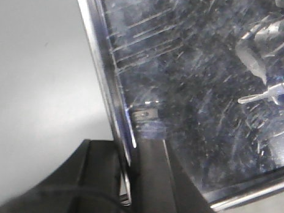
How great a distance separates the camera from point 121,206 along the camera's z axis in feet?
0.263

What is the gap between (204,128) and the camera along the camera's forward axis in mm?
176

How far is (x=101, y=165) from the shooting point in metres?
0.098

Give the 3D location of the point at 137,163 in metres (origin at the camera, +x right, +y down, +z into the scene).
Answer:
(-0.001, 0.019, 0.102)

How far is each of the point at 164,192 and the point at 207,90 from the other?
0.327 feet

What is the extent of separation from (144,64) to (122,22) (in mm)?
25

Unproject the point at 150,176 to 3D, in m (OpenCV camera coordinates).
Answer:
(0.002, 0.021, 0.094)

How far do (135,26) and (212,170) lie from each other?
0.301ft

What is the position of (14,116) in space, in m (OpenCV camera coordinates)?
(-0.412, 0.031, 0.962)

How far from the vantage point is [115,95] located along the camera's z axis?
13.2cm

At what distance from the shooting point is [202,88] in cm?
17.5

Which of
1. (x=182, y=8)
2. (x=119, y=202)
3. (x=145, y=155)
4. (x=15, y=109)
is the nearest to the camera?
(x=119, y=202)

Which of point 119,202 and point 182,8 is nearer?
point 119,202

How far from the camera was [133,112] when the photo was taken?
6.38 inches

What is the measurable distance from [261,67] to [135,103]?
0.246 ft

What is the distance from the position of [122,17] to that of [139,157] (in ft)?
0.259

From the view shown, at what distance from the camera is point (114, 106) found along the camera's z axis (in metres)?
0.125

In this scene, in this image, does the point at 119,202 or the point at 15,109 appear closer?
the point at 119,202

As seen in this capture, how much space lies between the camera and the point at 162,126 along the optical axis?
0.170m

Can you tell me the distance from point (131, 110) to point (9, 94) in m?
0.993

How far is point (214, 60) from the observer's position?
17.5 cm

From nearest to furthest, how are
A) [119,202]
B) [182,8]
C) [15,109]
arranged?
[119,202]
[182,8]
[15,109]

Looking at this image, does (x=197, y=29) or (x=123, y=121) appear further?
(x=197, y=29)
